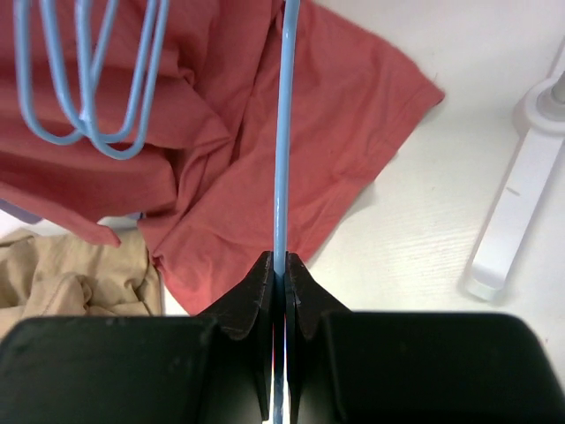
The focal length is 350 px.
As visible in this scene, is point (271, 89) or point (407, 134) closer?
point (407, 134)

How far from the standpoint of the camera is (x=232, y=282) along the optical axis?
0.37m

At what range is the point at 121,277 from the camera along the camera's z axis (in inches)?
15.22

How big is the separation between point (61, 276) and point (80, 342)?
0.41 meters

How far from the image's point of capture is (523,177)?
1.012ft

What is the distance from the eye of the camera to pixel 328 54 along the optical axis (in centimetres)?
39.4

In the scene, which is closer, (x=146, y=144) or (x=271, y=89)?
(x=146, y=144)

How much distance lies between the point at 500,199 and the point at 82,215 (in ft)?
1.20

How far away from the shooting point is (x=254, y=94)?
0.41m

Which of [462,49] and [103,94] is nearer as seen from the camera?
[103,94]

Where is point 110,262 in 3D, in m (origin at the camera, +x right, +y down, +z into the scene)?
(-0.199, 0.061, 0.408)

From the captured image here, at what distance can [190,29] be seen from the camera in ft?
1.10

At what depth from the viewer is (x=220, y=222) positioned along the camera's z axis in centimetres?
36.4

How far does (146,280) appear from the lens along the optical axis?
0.40 m

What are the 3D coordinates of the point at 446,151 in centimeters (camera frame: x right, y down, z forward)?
(16.9, -6.0, 34.9)

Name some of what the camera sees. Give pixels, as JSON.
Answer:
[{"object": "hanger wire", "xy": [284, 132]}]

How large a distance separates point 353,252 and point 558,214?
0.18 m

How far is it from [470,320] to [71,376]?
0.04 metres
